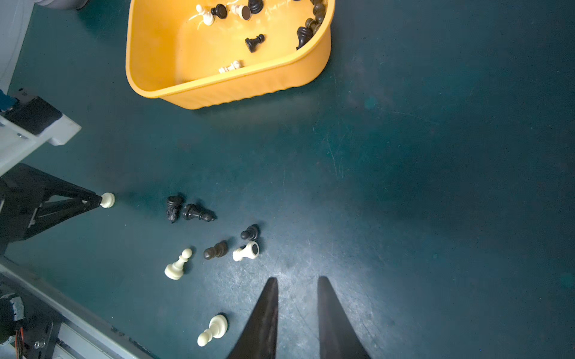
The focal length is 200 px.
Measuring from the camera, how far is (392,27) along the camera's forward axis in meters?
0.229

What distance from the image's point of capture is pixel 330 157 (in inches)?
9.02

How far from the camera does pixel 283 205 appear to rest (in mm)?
237

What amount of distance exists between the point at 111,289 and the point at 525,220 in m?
0.495

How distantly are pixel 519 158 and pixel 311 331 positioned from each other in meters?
0.250

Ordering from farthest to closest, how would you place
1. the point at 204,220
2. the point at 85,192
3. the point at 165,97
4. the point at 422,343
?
the point at 85,192
the point at 204,220
the point at 165,97
the point at 422,343

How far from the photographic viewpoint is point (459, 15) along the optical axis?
0.692ft

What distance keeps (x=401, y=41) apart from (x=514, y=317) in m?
0.265

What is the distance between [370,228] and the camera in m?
0.208

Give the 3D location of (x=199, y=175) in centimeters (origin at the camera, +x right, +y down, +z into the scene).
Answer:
(-12.5, -0.1, 27.6)

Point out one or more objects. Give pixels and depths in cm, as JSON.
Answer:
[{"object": "yellow-orange storage box", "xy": [249, 84], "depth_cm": 21.3}, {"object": "cream pawn", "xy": [108, 199], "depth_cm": 30.9}]

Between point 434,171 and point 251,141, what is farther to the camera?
point 251,141

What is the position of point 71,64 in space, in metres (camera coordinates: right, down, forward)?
(-0.431, -0.204, 0.394)

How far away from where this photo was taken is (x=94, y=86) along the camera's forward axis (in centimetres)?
36.6

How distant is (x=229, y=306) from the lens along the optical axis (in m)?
0.240

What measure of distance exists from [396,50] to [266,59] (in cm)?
15.4

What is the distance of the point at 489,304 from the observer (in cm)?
17.4
